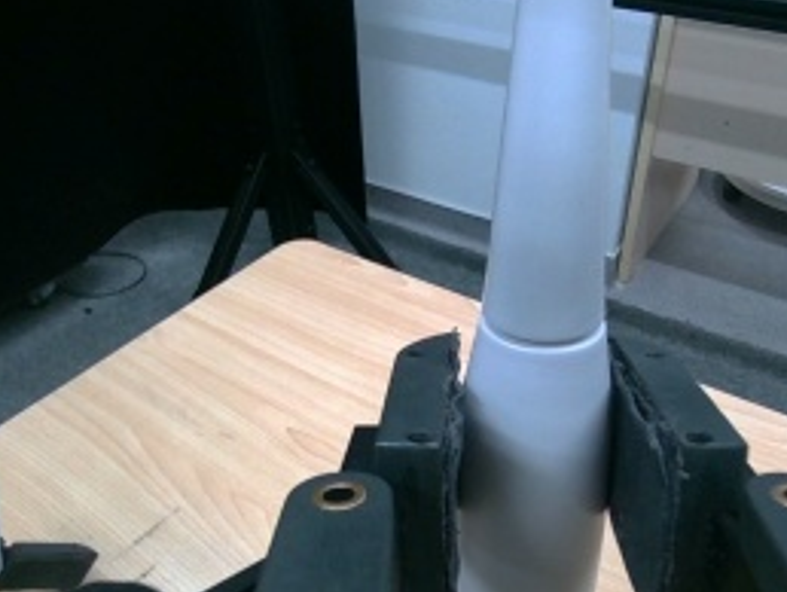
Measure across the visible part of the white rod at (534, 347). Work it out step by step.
True size ≈ 1.8 cm
Endpoints: (473, 345), (604, 350)
Apparent size = √((604 − 473)² + (350 − 345)²) = 131 px
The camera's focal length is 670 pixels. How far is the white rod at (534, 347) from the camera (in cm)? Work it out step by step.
Distance = focal length × true size / apparent size = 670 × 1.8 / 131 = 9.2 cm
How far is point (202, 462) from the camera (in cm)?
40.5
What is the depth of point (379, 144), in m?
1.682
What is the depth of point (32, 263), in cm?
138.5
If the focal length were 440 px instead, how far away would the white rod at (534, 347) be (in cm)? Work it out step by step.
Distance = focal length × true size / apparent size = 440 × 1.8 / 131 = 6.0 cm
